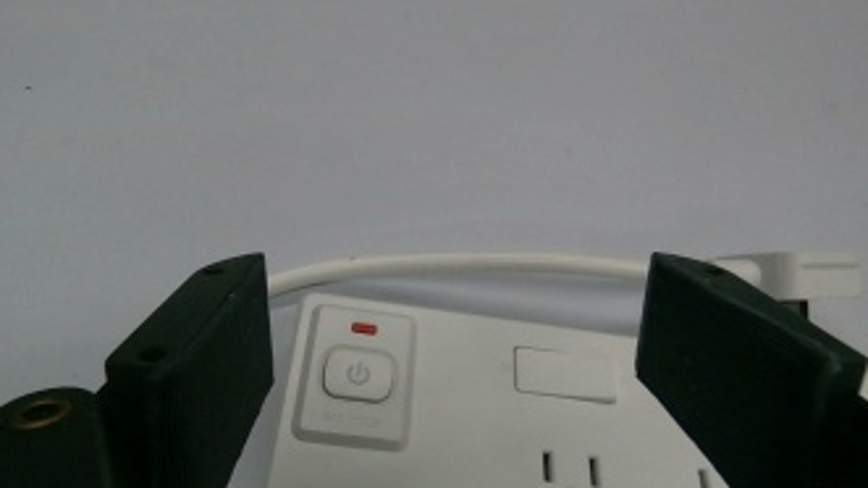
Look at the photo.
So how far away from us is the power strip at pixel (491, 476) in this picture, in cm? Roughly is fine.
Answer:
14 cm
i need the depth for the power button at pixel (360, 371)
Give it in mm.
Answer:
151 mm
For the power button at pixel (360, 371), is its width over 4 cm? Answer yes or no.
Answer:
no
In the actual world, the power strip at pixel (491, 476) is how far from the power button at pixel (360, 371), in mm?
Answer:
43 mm
